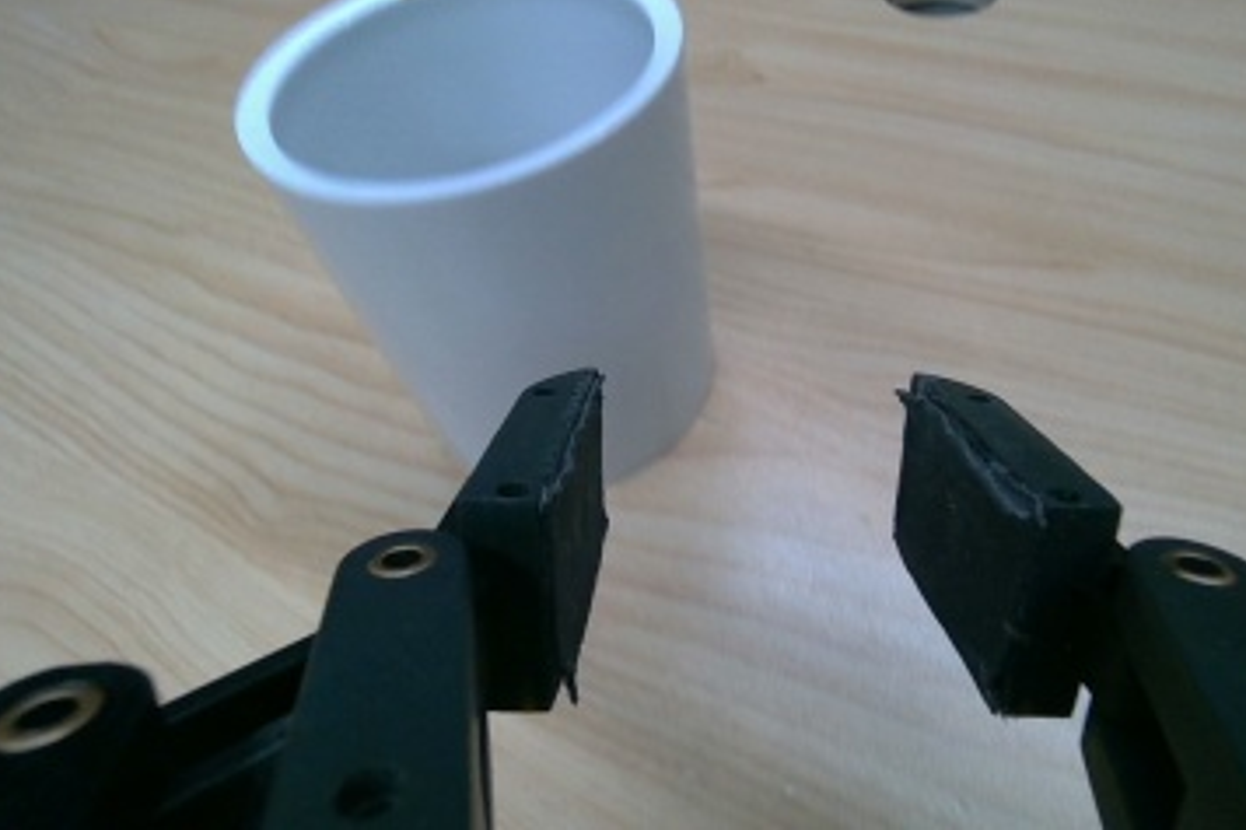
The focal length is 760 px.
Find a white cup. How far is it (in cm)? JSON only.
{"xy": [463, 117], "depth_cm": 18.3}
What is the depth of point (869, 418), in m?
0.20
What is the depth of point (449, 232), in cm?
12.7
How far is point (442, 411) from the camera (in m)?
0.17
